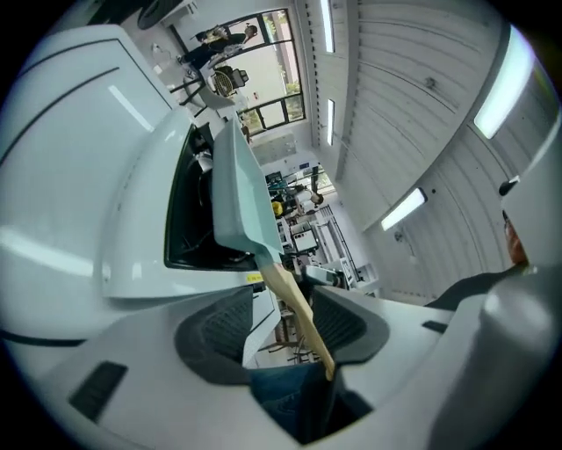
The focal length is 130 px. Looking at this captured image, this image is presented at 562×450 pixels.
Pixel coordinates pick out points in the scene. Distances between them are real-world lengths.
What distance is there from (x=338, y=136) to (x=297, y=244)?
290.9cm

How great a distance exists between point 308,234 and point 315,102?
4010mm

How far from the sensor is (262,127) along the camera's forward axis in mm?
3836

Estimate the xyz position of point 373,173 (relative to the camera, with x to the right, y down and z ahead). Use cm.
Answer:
(195.3, -107.0, 236.7)

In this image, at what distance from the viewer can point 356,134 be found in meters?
2.37

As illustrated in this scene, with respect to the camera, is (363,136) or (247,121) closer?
(363,136)

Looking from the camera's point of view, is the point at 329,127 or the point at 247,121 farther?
the point at 247,121

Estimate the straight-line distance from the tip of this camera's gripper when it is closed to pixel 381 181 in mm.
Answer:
3025

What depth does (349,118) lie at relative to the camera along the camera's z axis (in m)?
2.20

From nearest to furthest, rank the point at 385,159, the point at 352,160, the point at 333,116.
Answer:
the point at 385,159
the point at 333,116
the point at 352,160

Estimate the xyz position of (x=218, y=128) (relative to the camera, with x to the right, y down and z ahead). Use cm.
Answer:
(-143.4, -218.9, 248.6)

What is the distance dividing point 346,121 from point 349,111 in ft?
0.84

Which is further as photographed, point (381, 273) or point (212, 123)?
point (381, 273)

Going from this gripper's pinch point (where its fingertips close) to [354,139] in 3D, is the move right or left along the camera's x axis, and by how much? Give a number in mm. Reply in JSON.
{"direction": "right", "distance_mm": 1674}

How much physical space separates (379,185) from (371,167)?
428 millimetres

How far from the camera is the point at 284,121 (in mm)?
3830

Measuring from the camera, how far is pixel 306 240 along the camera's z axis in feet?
8.66

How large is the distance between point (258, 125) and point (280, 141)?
0.96 metres

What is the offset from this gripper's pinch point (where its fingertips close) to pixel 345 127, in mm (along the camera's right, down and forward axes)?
(1444, -2244, 2308)

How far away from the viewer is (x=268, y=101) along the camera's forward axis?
3.12 m

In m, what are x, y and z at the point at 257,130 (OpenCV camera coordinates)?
(-0.784, -3.176, 3.912)

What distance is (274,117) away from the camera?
3.62 metres

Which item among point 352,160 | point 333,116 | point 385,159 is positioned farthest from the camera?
point 352,160

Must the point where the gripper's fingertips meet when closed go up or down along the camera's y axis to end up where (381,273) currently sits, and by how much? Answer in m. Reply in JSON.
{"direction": "down", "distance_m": 1.322}

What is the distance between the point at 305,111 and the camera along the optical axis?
11.723 feet

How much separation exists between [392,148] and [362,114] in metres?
0.94

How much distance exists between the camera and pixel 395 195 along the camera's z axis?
1.93 metres
